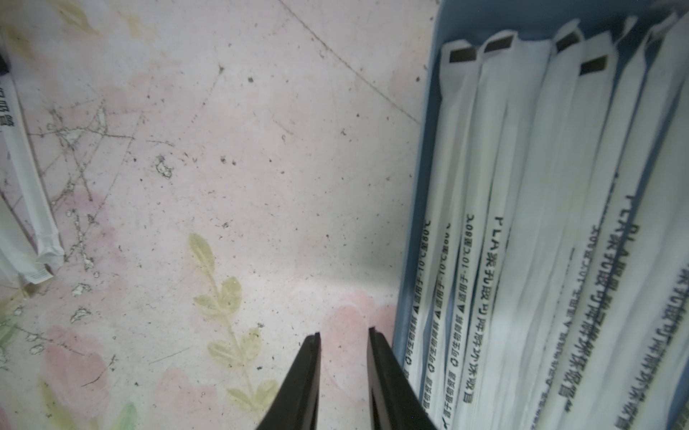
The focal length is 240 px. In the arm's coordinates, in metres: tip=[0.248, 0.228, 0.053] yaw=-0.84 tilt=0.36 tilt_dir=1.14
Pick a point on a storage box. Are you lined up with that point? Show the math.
Storage box: at (417, 194)
Spot straight below the gripper: (353, 298)
Offset right in the picture ~ 0.031 m
Offset up in the picture ~ 0.056 m
Picture right, in the arm's axes = (cos(yaw), sin(yaw)) = (cos(-0.84), sin(-0.84)) = (0.667, -0.745)
Picture up, in the arm's axes = (-sin(yaw), cos(yaw)) = (0.745, 0.667)
Move = offset right * picture right + offset up * picture up = 0.031 * (0.667, -0.745) + 0.056 * (0.745, 0.667) = (0.062, 0.014) m
Target = tip + move = (0.248, 0.228) + (0.062, 0.014) = (0.310, 0.242) m
Distance to move = sqrt(0.062**2 + 0.014**2) = 0.064 m
Lined up (within 0.02 m)? 0.064 >= 0.02, so no
